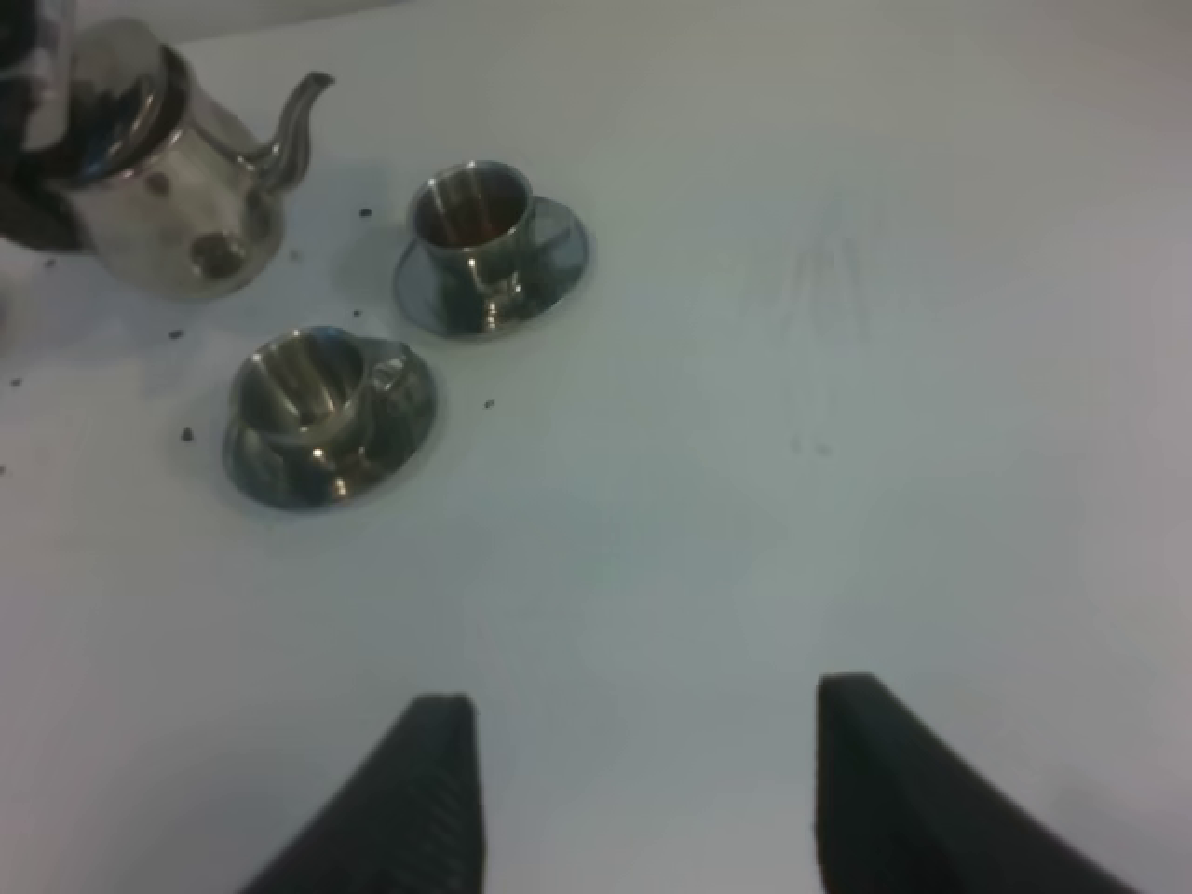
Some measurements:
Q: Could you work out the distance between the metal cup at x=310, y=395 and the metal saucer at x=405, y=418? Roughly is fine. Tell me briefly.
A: The metal cup at x=310, y=395 and the metal saucer at x=405, y=418 are 43 mm apart.
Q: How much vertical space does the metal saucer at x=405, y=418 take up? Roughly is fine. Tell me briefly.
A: As it sits, the metal saucer at x=405, y=418 is 18 mm tall.
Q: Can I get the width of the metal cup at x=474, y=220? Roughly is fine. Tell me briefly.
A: The estimated width of the metal cup at x=474, y=220 is 57 mm.
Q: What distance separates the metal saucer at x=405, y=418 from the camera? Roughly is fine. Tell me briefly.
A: Along the camera's viewing axis, the metal saucer at x=405, y=418 is 494 mm out.
